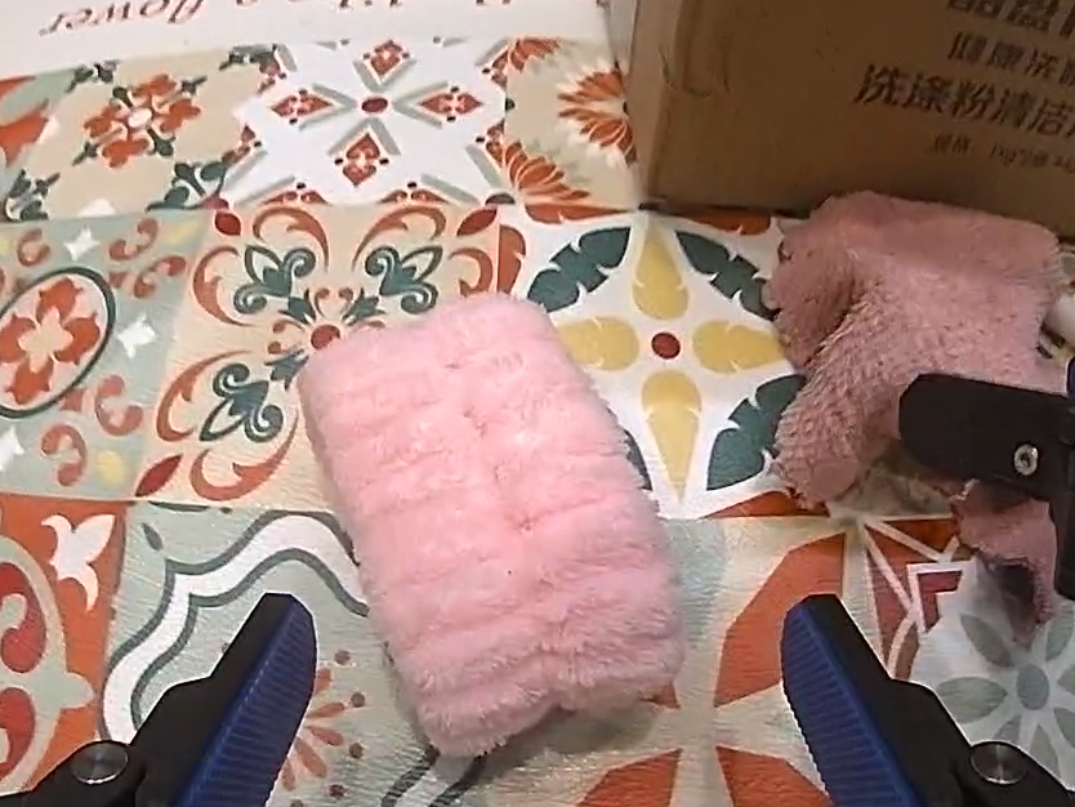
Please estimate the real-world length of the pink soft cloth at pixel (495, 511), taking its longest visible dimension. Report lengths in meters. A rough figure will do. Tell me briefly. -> around 0.08 metres
